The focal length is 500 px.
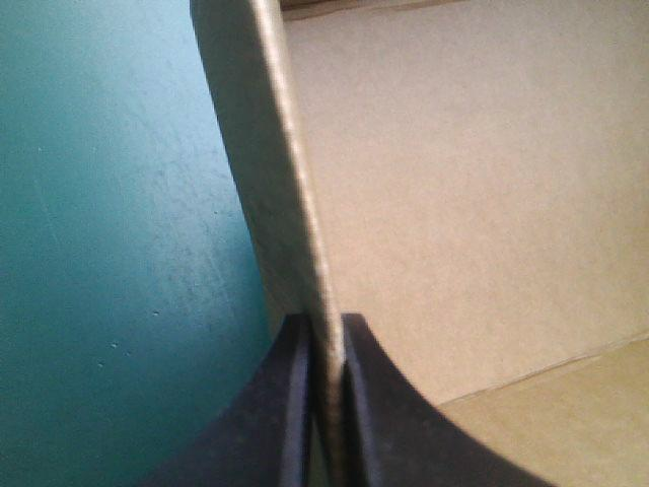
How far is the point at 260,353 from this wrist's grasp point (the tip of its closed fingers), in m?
0.225

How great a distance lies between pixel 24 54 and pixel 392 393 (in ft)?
1.218

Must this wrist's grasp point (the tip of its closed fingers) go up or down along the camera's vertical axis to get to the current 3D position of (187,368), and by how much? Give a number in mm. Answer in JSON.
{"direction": "down", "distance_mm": 65}

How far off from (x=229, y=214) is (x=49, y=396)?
155 mm

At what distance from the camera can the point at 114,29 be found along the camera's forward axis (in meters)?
0.365

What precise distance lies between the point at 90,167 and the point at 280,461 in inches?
12.62

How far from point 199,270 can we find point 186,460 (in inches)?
11.02

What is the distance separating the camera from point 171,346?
0.324m

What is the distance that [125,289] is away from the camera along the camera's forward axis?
1.069 ft

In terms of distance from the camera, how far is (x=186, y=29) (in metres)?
0.375

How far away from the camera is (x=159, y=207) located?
13.45 inches

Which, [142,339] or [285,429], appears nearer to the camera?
[285,429]

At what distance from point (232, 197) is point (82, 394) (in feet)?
0.505

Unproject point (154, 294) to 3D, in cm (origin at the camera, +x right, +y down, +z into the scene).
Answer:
(-10.8, 5.0, 32.9)

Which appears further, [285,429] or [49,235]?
[49,235]

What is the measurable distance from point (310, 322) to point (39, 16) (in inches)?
14.01

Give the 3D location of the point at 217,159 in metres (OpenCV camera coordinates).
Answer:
(-0.073, -0.042, 0.356)

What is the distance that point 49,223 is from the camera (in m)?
0.327

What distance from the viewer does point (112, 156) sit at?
0.344 meters

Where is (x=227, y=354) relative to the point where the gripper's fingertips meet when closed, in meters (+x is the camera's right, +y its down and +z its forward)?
(-0.062, 0.057, 0.209)

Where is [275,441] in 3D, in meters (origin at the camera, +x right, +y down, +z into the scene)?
(-0.006, 0.030, 0.068)

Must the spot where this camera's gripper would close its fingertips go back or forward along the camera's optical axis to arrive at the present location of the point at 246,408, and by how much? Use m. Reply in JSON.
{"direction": "back", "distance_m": 0.042}

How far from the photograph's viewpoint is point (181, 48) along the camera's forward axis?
0.371 meters

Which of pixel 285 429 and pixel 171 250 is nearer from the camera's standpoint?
pixel 285 429

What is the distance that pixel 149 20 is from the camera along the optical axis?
0.371 m
